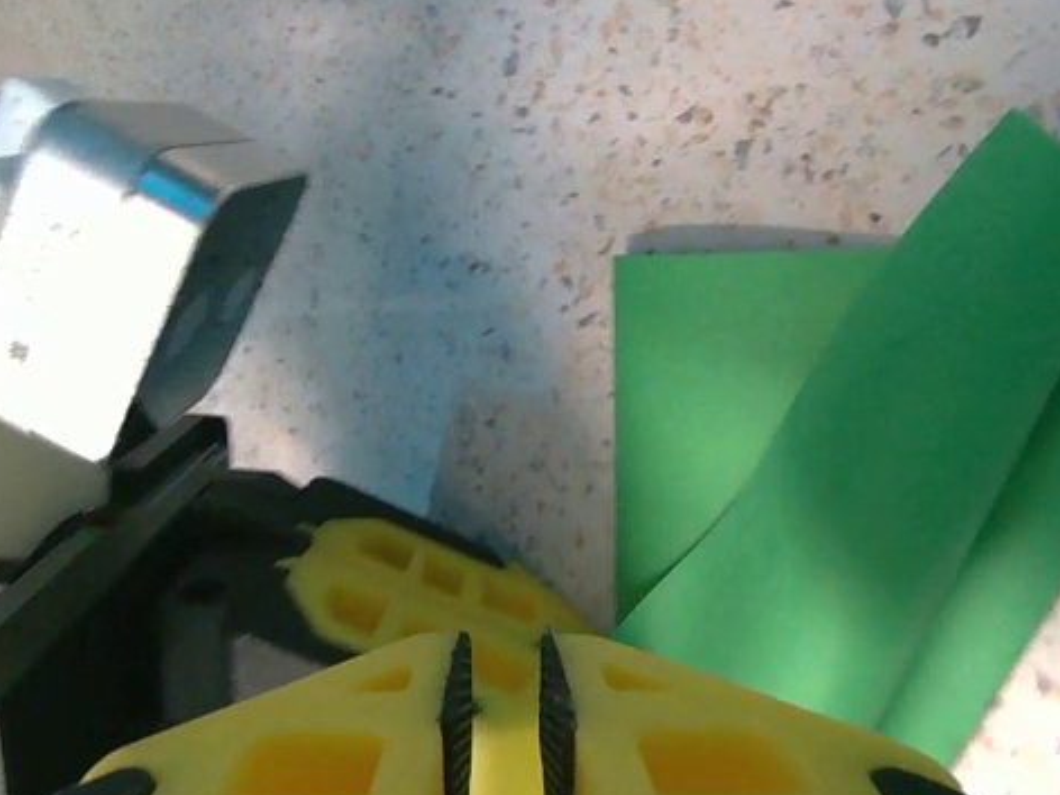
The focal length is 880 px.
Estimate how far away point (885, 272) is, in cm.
10.6
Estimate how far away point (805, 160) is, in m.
0.122
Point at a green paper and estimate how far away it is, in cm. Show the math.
Location: (816, 582)
Endpoints: (812, 369), (994, 500)
Apparent size = √((994 − 812)² + (500 − 369)²) = 224 px
Physical size ≈ 2.6 cm
Distance = focal length × physical size / apparent size = 880 × 2.6 / 224 = 10.2 cm
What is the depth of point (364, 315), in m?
0.206
